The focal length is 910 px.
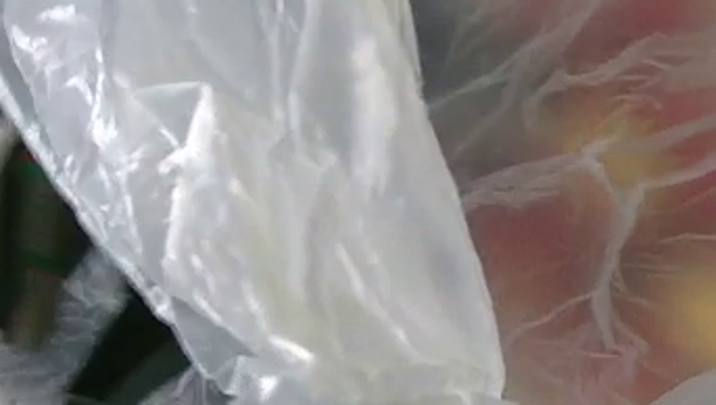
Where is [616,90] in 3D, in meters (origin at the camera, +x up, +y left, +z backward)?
(0.031, -0.071, -0.246)

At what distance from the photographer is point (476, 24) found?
0.248 m

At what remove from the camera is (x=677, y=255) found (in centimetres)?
24.3

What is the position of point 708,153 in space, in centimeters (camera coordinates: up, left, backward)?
(1.4, -9.6, -24.0)

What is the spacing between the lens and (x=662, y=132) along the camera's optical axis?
0.243 meters

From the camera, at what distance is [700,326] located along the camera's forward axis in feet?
0.788

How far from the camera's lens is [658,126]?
24.3cm

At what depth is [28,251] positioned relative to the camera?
18.6 cm

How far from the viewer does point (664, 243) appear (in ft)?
0.798

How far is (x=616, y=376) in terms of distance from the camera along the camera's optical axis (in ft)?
0.794

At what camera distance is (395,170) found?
0.099m
